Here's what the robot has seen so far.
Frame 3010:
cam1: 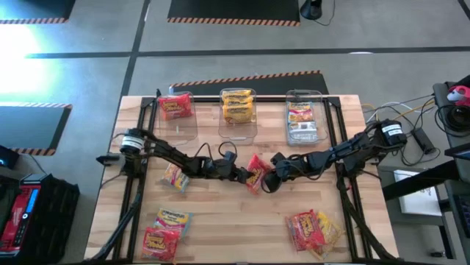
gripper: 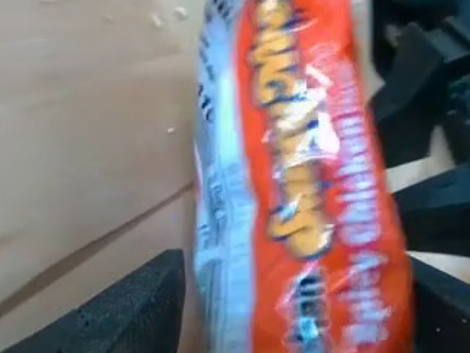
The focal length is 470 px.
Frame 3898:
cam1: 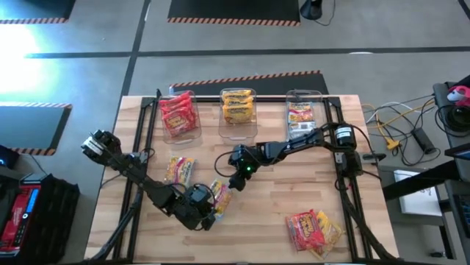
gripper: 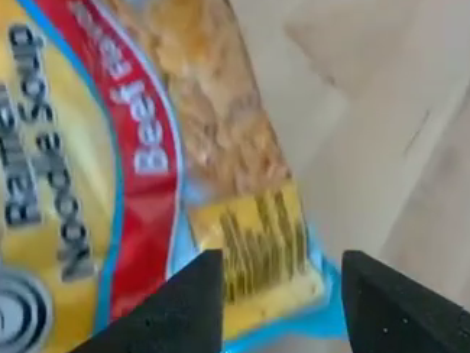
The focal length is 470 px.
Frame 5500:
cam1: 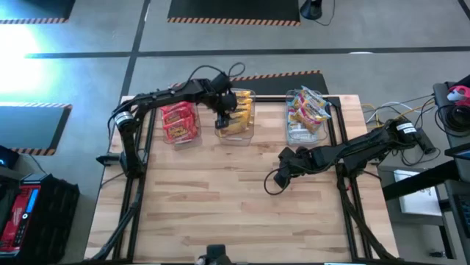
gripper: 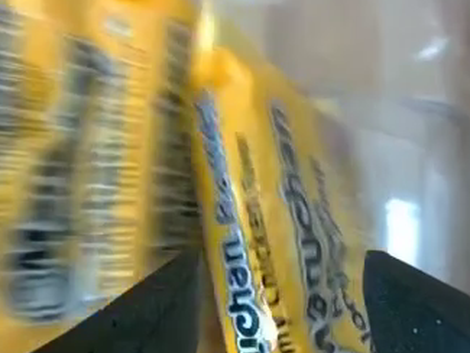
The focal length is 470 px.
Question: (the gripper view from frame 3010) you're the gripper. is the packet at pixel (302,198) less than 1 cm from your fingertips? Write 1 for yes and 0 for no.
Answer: 0

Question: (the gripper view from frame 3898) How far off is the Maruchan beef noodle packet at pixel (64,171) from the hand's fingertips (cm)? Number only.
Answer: 5.8

